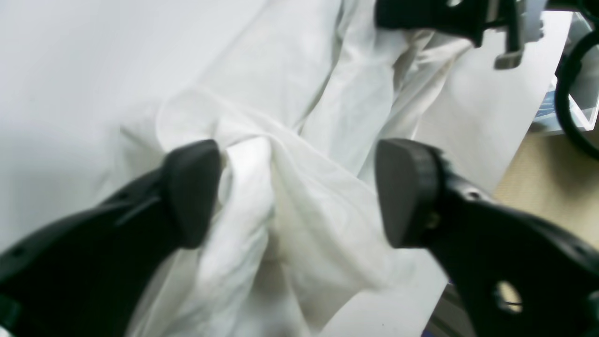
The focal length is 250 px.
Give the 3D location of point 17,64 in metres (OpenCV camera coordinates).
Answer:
(-0.172, -0.064, 0.148)

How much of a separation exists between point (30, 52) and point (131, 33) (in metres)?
0.058

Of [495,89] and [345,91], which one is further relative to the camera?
[495,89]

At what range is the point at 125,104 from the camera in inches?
6.32

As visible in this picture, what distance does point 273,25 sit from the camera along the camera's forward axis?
18.0 centimetres

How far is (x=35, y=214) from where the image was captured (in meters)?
0.152

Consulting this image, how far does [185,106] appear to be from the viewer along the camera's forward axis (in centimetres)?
15.5

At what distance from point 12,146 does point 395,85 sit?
0.856 ft

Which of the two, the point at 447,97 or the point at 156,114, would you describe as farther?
the point at 447,97

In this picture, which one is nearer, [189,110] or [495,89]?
[189,110]

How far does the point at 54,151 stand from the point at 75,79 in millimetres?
46

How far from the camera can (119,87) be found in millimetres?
160

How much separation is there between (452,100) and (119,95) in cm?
26.2

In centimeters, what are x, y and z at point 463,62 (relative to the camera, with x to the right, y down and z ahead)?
(14.6, -10.1, 23.3)

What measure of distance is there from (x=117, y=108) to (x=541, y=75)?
0.397 meters

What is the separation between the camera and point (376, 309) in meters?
0.212

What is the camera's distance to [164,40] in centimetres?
16.5

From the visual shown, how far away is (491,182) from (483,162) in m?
0.021

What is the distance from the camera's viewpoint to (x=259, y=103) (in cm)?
17.0

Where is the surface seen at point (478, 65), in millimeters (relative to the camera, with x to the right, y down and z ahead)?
(164, -99, 238)

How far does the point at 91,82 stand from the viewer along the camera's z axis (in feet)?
0.513
